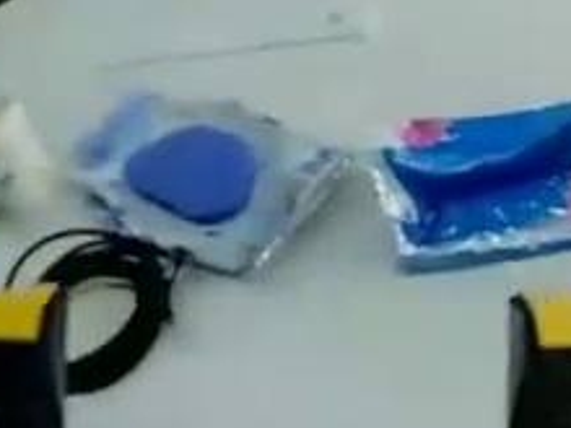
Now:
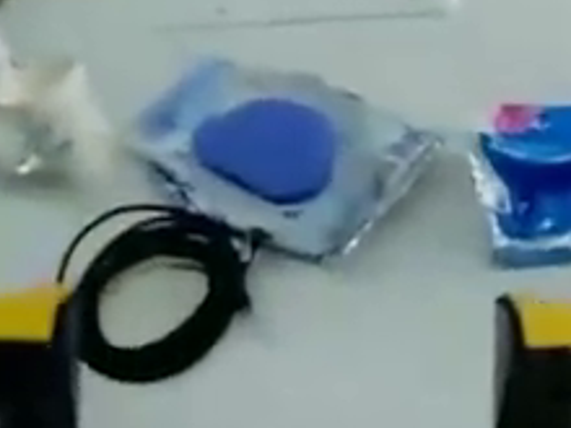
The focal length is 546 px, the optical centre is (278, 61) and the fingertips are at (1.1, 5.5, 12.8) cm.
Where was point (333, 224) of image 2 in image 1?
[249, 240]
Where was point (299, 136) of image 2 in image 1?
[224, 160]
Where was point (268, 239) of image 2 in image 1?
[190, 257]
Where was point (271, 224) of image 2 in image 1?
[193, 243]
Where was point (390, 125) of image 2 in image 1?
[305, 146]
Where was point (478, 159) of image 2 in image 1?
[382, 173]
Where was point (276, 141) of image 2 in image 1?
[202, 166]
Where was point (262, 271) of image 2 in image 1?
[185, 287]
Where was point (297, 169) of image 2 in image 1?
[219, 192]
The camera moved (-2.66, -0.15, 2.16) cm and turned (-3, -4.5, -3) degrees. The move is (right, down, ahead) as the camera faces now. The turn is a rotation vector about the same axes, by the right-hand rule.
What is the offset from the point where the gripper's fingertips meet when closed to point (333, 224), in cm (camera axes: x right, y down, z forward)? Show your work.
Same point in image 1: (249, 240)
Lens distortion: too large to triangulate
Depth ≈ 28.2 cm
Right of the camera ≈ 2.9 cm
Down from the camera ≈ 8.7 cm
Offset = (right, down, depth) - fingertips = (2.9, 8.7, 28.2) - (1.1, 5.5, 12.8) = (1.8, 3.2, 15.4) cm
Between the fingers? no
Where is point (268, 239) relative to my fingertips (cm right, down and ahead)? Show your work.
Same point in image 1: (190, 257)
Lens distortion: too large to triangulate
Depth ≈ 28.7 cm
Right of the camera ≈ -0.6 cm
Down from the camera ≈ 9.8 cm
Offset = (right, down, depth) - fingertips = (-0.6, 9.8, 28.7) - (1.1, 5.5, 12.8) = (-1.7, 4.3, 15.9) cm
Between the fingers? no
